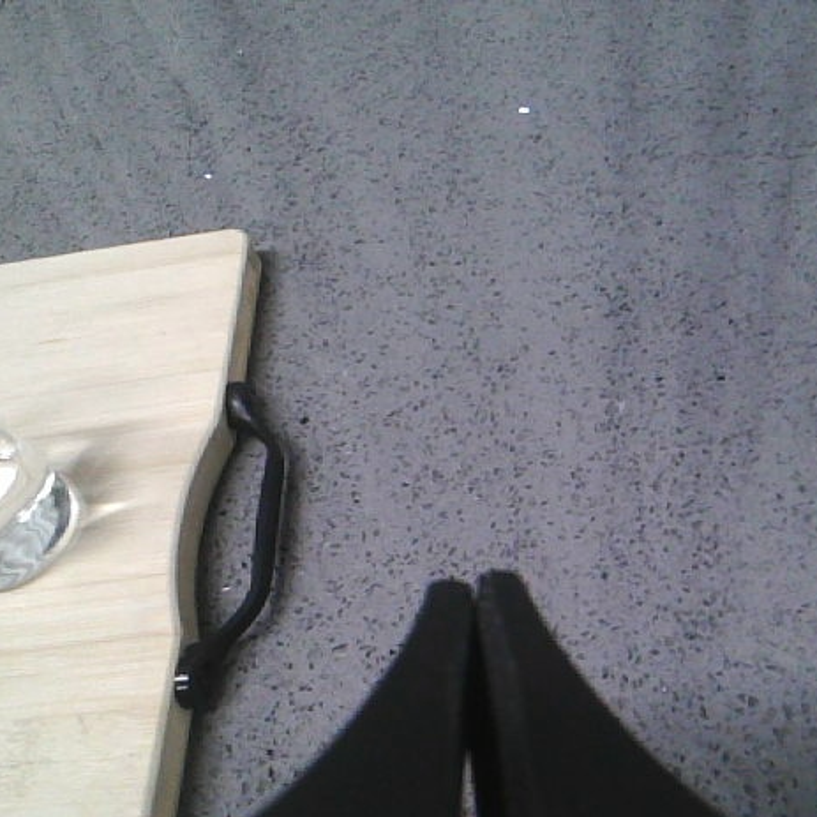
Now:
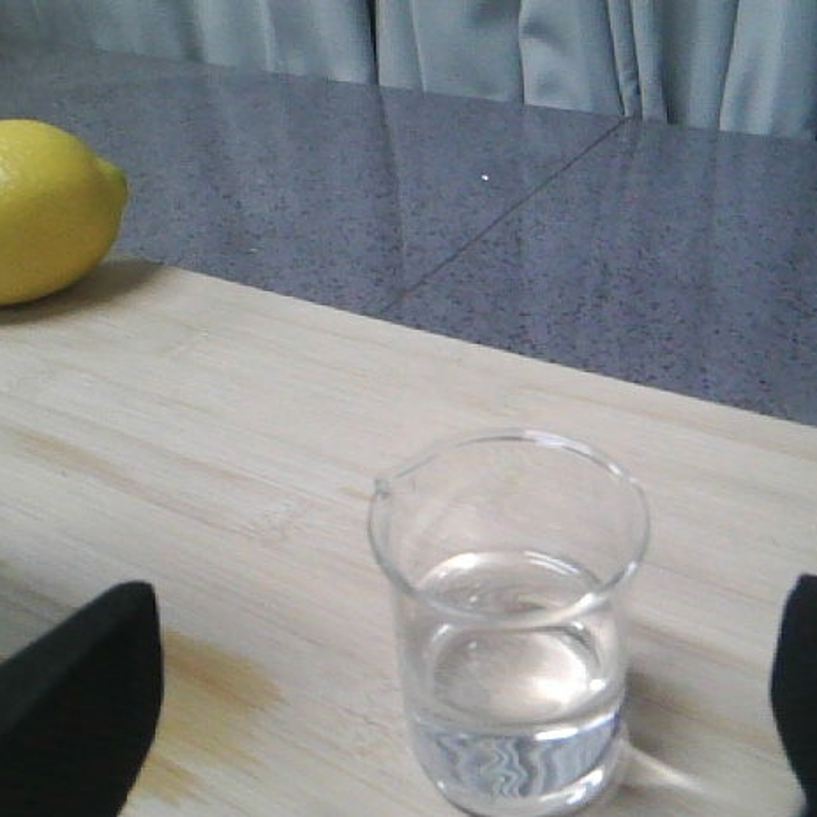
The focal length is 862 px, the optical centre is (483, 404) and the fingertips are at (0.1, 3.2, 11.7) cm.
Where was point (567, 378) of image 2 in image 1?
[0, 275]
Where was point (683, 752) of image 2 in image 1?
[119, 491]
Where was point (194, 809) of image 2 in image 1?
out of view
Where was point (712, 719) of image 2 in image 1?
[134, 464]
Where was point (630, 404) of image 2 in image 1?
[53, 275]
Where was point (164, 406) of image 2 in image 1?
out of view
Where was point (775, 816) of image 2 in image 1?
[174, 497]
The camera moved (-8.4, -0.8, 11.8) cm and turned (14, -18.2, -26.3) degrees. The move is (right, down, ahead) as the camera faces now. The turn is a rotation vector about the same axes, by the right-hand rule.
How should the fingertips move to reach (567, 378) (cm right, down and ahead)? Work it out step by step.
Match in image 1: (0, 275)
Lens distortion: small
Corrected for the turn = (0, 275) rotated by (-14, 18.2, 26.3) degrees = (361, 366)
Disparity in x = 361 − 567 = -206 px
Pixels from centre = 361 − 483 = -122 px
Depth = (focal length × move right − pixels from centre × move ahead) ÷ disparity = (862 × (-8.4) − (-122) × 11.8) ÷ (-206) = (-7240.8 − (-1439.6)) ÷ (-206) = -5801.2 ÷ (-206) = 28.2 cm
Right of the camera = (x − centre x) × depth ÷ focal length = (567 − 483) × 28.2 ÷ 862 = 2.7 cm
Down from the camera = (y − centre y) × depth ÷ focal length = (378 − 404) × 28.2 ÷ 862 = -0.9 cm
From the fingertips = (right, down, depth) − fingertips = (2.7, -0.9, 28.2) − (0.1, 3.2, 11.7) = (2.6, -4.1, 16.5) cm
Between the fingers? no
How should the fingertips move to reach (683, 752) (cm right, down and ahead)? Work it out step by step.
Match in image 1: (119, 491)
Lens distortion: small
Corrected for the turn = (119, 491) rotated by (-14, 18.2, 26.3) degrees = (351, 585)
Disparity in x = 351 − 683 = -332 px
Pixels from centre = 351 − 483 = -132 px
Depth = (focal length × move right − pixels from centre × move ahead) ÷ disparity = (862 × (-8.4) − (-132) × 11.8) ÷ (-332) = (-7240.8 − (-1557.6)) ÷ (-332) = -5683.2 ÷ (-332) = 17.1 cm
Right of the camera = (x − centre x) × depth ÷ focal length = (683 − 483) × 17.1 ÷ 862 = 4.0 cm
Down from the camera = (y − centre y) × depth ÷ focal length = (752 − 404) × 17.1 ÷ 862 = 6.9 cm
From the fingertips = (right, down, depth) − fingertips = (4.0, 6.9, 17.1) − (0.1, 3.2, 11.7) = (3.9, 3.7, 5.4) cm
Between the fingers? no
